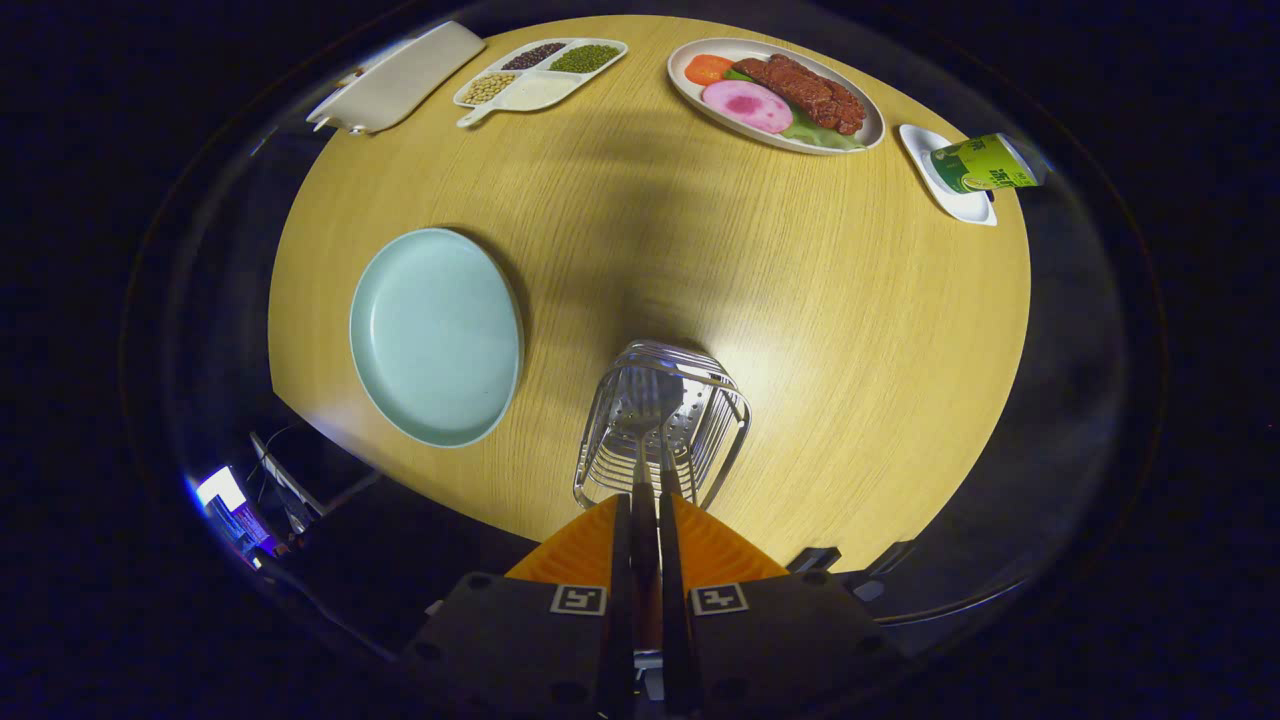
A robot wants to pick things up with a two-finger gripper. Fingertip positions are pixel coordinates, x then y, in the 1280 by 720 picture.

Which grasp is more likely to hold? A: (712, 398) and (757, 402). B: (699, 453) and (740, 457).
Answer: B

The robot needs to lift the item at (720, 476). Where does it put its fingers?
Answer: [[706, 431], [750, 441]]

